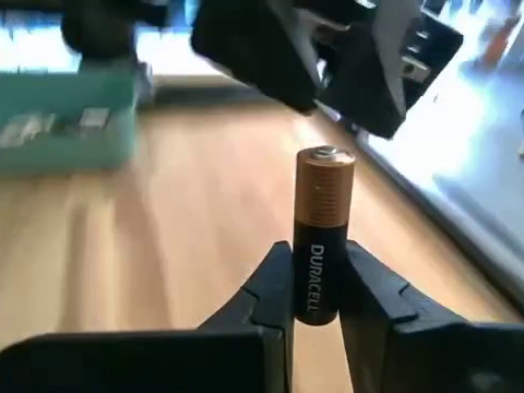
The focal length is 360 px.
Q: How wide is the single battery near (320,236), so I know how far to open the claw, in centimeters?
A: 1.4 cm or so.
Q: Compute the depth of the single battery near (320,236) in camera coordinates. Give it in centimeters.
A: I'd estimate 9.1 cm.
